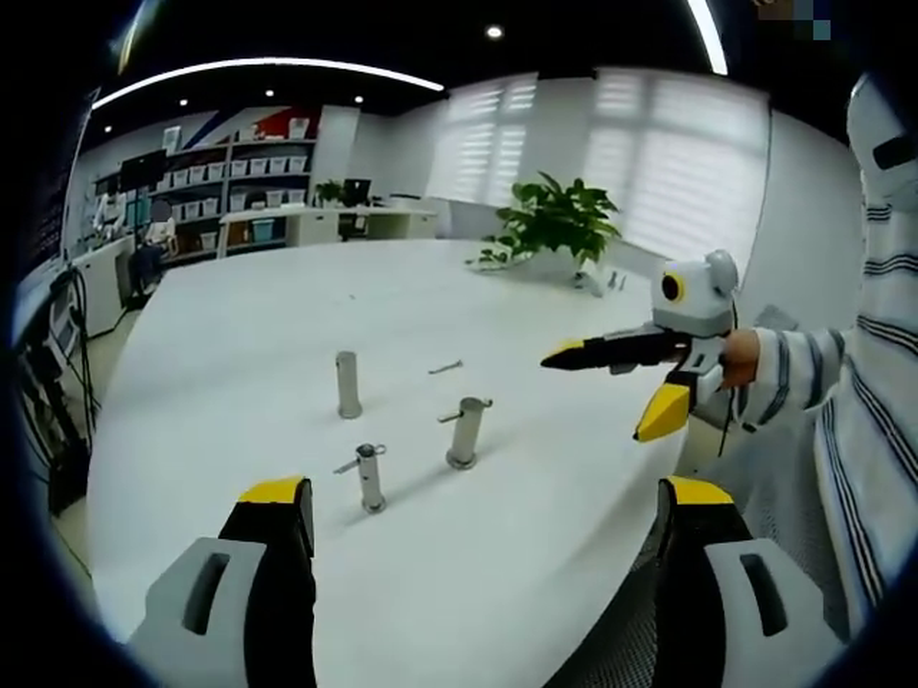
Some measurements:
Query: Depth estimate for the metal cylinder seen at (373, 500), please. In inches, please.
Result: 7.5in
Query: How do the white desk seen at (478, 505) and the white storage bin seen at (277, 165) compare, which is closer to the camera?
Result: the white desk
